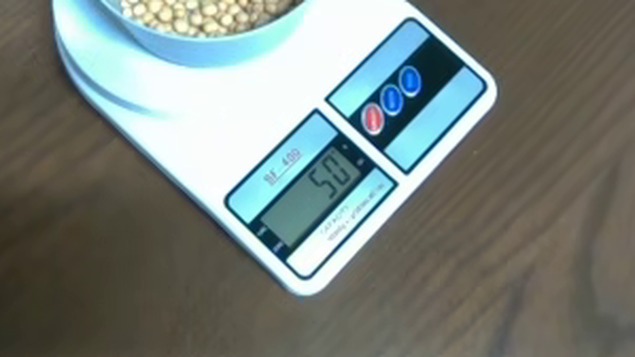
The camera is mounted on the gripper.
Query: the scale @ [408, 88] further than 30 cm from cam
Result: yes
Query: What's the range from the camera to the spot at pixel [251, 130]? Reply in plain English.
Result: The camera sees the spot at pixel [251, 130] at a depth of 33.8 cm.
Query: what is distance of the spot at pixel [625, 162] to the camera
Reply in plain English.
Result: Measured from the camera, the spot at pixel [625, 162] is 37.5 cm away.
